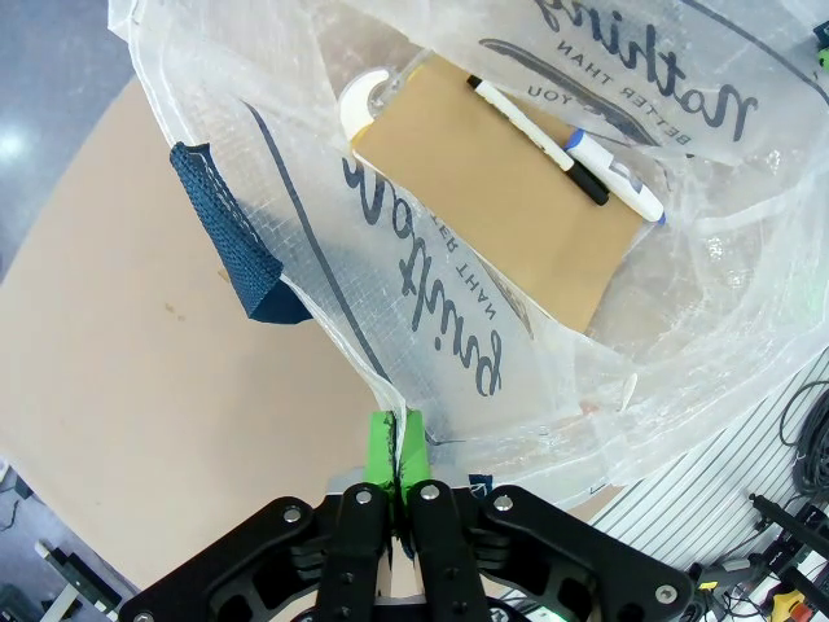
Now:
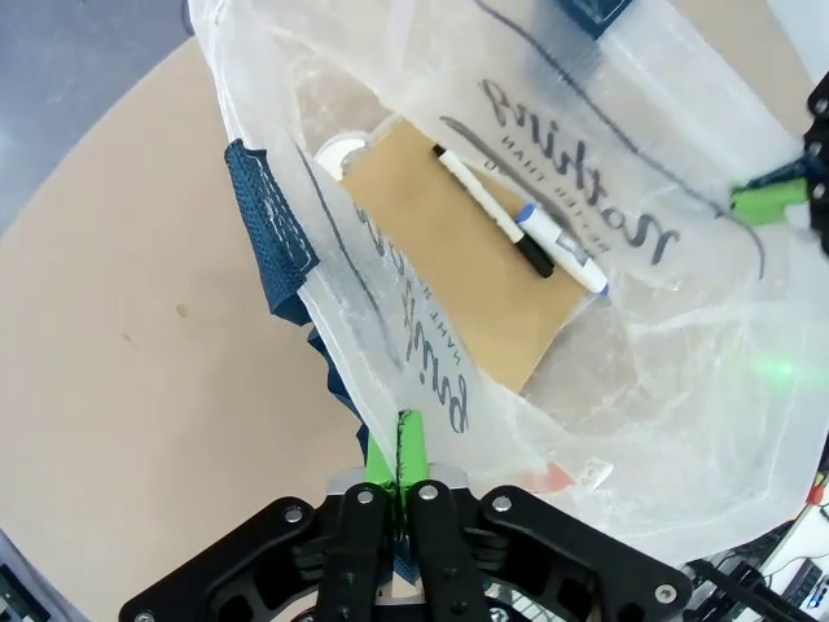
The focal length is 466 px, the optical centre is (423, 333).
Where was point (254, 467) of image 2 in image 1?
[310, 427]
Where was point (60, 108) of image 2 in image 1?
[81, 98]
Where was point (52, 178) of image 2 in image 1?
[76, 160]
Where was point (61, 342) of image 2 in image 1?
[103, 322]
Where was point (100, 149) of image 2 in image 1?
[122, 124]
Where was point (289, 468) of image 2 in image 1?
[346, 426]
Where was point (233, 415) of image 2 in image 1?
[285, 376]
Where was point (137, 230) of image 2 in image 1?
[169, 199]
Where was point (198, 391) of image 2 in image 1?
[247, 356]
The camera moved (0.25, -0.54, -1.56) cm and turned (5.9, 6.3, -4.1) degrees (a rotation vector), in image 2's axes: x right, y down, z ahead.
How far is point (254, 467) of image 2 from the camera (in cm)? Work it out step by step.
Same point in image 1: (310, 427)
Lens distortion: too large to triangulate
Estimated depth ≈ 38.3 cm
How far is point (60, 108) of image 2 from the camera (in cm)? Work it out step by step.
Same point in image 1: (81, 98)
Lens distortion: too large to triangulate
Estimated depth ≈ 100.5 cm
